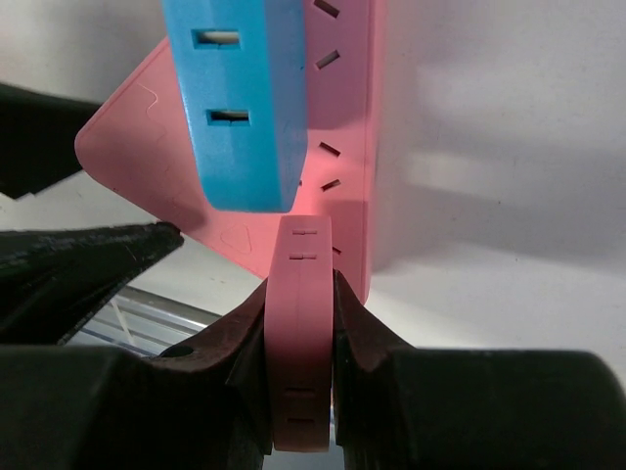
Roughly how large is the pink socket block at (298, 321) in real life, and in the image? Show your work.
Physical span: about 6.7 cm
Endpoints: (298, 215), (298, 450)
Span in the image = 450 - 215 = 235 px
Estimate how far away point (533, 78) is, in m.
0.124
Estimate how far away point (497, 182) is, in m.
0.147
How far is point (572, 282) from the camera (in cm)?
15.8
